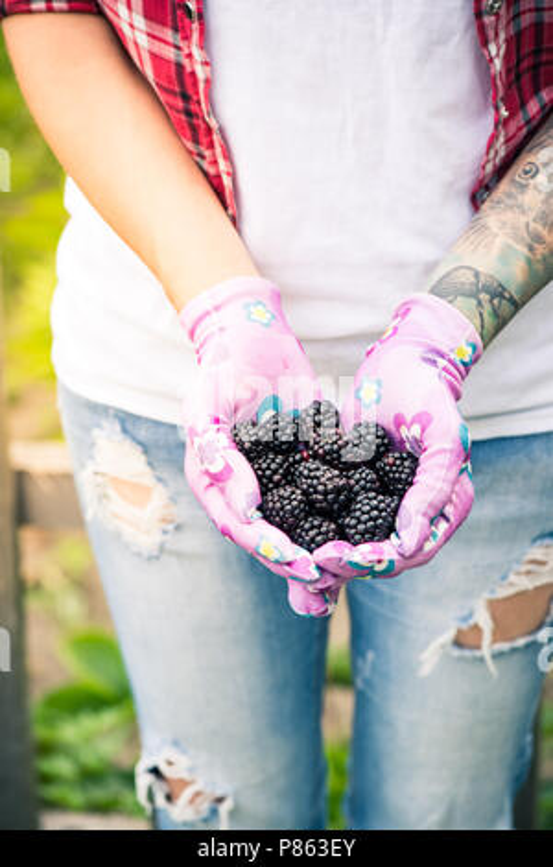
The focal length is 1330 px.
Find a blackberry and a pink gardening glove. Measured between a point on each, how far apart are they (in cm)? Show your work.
Blackberry: at (323, 486), depth ≈ 69.5 cm
Pink gardening glove: at (236, 395), depth ≈ 70.9 cm
Offset across the image ≈ 6.6 cm
Depth offset = 70.9 − 69.5 = 1.4 cm
Straight-line distance = √(offset across the image² + depth offset²) = √(6.6² + 1.4²) = 6.7 cm
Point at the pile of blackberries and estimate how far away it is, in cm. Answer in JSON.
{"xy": [327, 475], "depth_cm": 70.0}
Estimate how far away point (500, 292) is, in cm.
72.7
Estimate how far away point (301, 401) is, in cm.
72.4
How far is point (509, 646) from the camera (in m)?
0.805
